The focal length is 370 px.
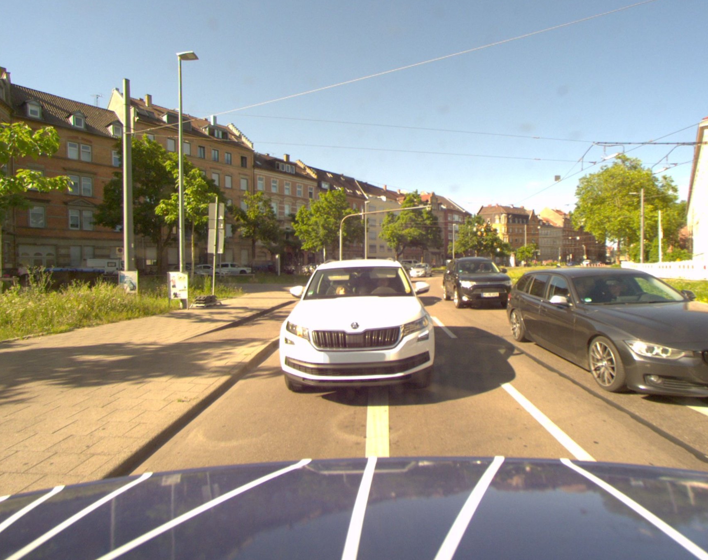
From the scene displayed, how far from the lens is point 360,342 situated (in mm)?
3956

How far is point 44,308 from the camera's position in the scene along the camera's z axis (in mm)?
9183

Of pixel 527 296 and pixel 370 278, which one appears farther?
pixel 527 296

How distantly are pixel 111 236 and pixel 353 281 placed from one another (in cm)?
4656

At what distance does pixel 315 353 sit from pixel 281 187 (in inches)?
2352

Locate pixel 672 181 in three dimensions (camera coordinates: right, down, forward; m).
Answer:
(46.66, -14.44, 51.86)

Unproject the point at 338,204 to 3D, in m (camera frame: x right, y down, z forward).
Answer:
(-1.75, -9.46, 47.02)

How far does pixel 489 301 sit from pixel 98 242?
147 feet

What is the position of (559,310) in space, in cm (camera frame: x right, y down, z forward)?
(287, 43, 505)

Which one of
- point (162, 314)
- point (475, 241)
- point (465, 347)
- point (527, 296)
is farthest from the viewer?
point (475, 241)

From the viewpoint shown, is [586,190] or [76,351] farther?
[586,190]

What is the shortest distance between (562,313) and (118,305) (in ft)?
36.8

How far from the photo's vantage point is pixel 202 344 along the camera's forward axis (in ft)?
26.8

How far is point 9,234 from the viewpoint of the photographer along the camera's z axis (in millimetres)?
36197

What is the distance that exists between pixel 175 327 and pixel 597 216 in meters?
58.4

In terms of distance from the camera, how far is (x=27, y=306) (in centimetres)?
976

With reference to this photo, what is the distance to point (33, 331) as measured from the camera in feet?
27.8

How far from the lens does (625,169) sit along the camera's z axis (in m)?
52.1

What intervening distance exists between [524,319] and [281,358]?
431cm

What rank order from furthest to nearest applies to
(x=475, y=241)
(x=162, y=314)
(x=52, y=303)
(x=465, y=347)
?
1. (x=475, y=241)
2. (x=162, y=314)
3. (x=52, y=303)
4. (x=465, y=347)

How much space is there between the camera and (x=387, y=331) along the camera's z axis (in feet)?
13.5

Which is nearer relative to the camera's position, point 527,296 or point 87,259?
point 527,296

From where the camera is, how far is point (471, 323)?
389 inches
